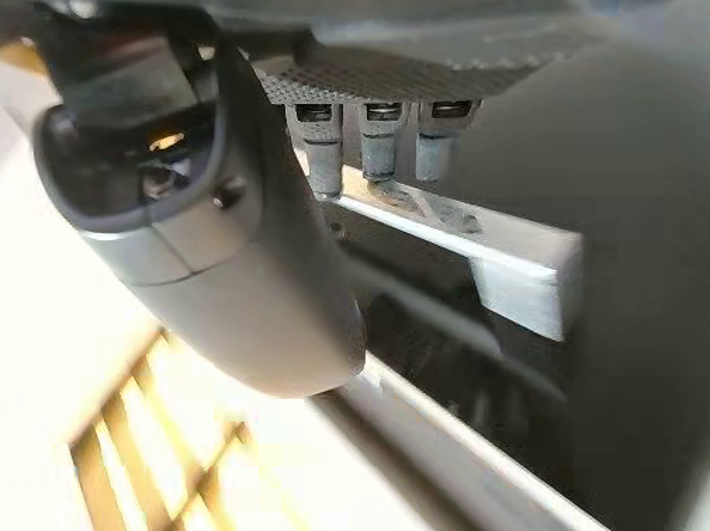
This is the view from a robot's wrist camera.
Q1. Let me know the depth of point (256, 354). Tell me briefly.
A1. Somewhere near 8.0 cm.

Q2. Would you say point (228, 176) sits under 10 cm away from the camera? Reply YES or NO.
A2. YES

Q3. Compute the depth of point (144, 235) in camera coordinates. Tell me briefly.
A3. 4.7 cm, roughly.

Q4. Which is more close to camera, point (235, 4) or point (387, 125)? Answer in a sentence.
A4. I'd say point (235, 4).

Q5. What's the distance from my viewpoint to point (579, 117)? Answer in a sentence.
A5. Its depth is about 20.6 cm.

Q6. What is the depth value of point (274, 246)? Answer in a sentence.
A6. Point (274, 246) sits about 6.2 cm away.

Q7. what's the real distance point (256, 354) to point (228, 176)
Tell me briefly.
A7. Estimated: 4.1 cm.

